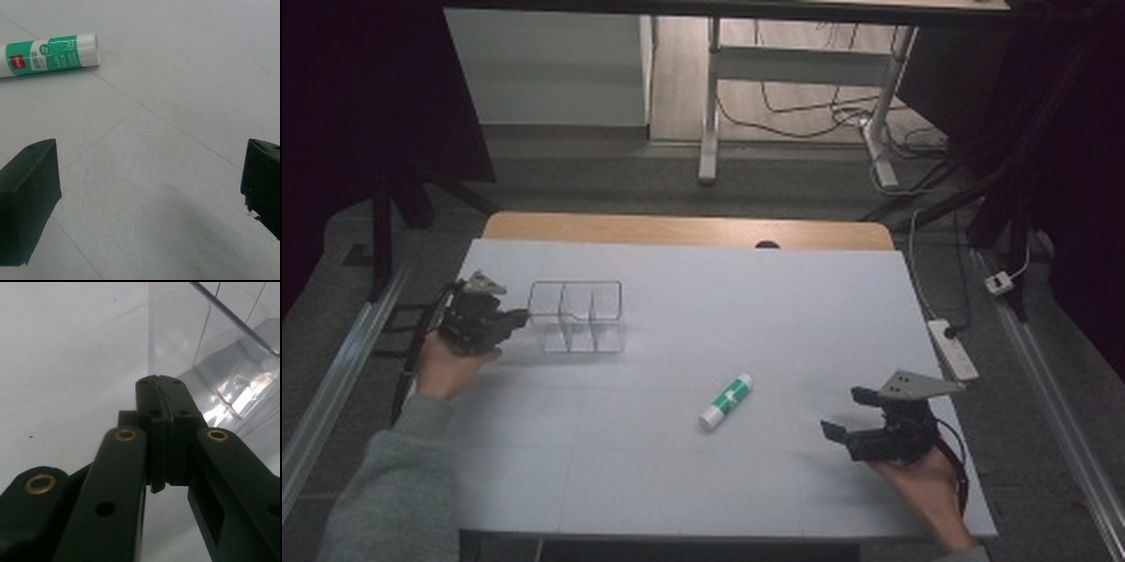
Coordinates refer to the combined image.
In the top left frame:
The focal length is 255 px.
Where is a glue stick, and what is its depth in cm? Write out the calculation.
Position in the image: (37, 55)
Edges: (35, 41), (39, 72)
Span in the image = sqrt((39 - 35)**2 + (72 - 41)**2) = 31 px
Physical span ~ 2.4 cm
Depth = focal length * physical span / span in the image = 255 * 2.4 / 31 = 19.7 cm
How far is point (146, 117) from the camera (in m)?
0.175
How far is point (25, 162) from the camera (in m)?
0.077
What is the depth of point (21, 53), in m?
0.195
